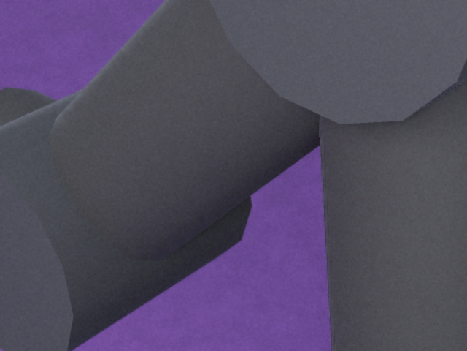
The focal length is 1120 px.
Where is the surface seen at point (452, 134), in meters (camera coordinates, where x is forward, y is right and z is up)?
(0.349, 0.068, 0.013)

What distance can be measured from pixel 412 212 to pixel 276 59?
0.067 meters

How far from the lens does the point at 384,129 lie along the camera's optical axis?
35.6 cm

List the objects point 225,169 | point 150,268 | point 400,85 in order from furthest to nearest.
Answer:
1. point 150,268
2. point 225,169
3. point 400,85

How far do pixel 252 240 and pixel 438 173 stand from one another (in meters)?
1.455

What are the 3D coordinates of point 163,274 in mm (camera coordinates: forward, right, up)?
(521, -33, -46)

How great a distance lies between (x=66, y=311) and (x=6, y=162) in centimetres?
6.9

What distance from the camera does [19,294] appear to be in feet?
1.650

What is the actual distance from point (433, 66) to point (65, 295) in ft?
0.733

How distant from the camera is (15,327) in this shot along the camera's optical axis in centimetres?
51.7

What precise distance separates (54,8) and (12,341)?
206.4cm

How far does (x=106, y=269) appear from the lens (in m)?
0.487

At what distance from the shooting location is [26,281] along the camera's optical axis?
1.620 feet

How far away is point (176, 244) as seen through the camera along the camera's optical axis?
494mm

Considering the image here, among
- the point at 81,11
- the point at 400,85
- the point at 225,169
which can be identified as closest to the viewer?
the point at 400,85

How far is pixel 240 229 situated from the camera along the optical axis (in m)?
0.559

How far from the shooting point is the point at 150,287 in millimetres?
519

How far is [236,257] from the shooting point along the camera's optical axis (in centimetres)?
176.9

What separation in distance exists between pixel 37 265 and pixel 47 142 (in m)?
0.054

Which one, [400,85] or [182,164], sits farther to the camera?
[182,164]

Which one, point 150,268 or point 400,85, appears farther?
point 150,268

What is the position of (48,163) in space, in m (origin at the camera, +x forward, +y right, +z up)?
(0.484, -0.080, 0.005)

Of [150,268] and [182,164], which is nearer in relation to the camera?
[182,164]
